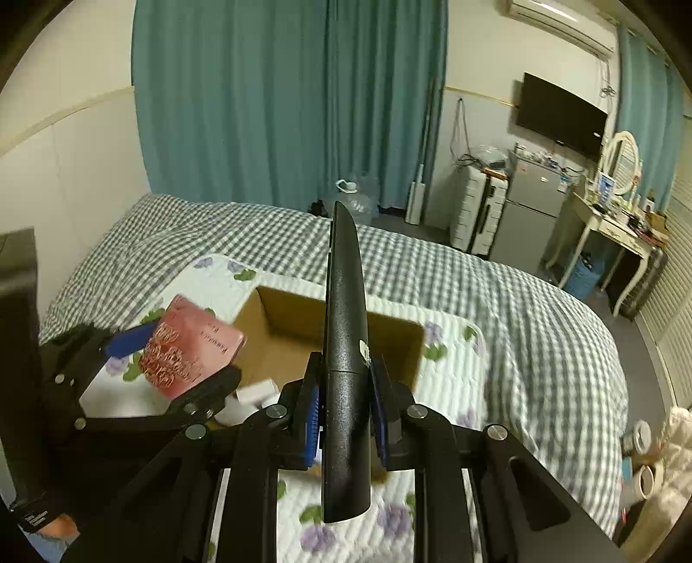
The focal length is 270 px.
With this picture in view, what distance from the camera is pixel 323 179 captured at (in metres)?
2.154

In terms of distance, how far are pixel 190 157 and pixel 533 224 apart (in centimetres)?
197.7

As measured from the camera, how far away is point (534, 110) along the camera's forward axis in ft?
3.778

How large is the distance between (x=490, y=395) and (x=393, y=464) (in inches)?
12.87

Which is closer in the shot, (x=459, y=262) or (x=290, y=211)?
(x=459, y=262)

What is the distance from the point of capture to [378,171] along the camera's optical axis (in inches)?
80.18

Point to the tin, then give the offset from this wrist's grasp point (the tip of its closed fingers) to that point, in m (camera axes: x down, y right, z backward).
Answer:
(190, 351), offset (0.002, -0.100, -0.018)

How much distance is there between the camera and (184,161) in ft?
2.987

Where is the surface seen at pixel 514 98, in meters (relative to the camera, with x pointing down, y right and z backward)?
(-1.341, 1.174, -1.209)

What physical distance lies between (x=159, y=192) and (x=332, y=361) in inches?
43.66

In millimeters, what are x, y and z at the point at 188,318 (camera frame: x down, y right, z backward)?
(18, -105, -156)

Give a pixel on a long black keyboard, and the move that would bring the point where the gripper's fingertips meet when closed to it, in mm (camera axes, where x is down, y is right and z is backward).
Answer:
(346, 282), offset (-41, -1, 4)

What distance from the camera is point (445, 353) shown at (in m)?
0.374

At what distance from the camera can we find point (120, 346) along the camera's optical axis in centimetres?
13.0

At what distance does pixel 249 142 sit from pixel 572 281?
89.72 inches

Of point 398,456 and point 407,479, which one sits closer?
point 398,456

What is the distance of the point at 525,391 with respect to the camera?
0.287m

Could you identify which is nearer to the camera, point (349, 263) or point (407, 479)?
point (349, 263)

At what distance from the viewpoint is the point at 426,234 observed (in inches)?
80.20
